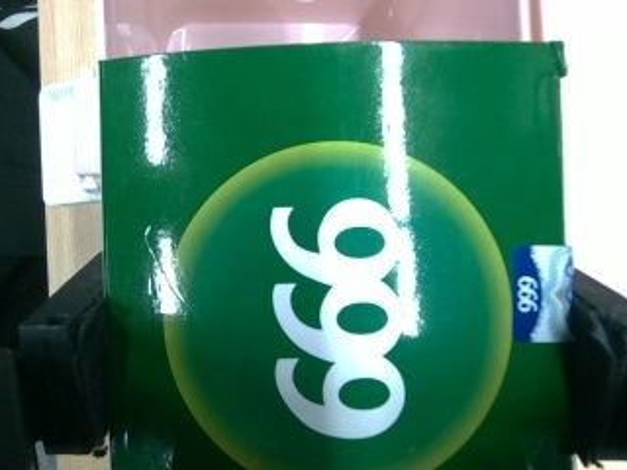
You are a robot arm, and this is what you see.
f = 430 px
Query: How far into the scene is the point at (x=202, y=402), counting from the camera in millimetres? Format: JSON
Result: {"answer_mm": 70}
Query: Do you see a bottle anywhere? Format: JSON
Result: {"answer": false}
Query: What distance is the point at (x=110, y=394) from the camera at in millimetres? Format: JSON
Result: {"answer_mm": 71}
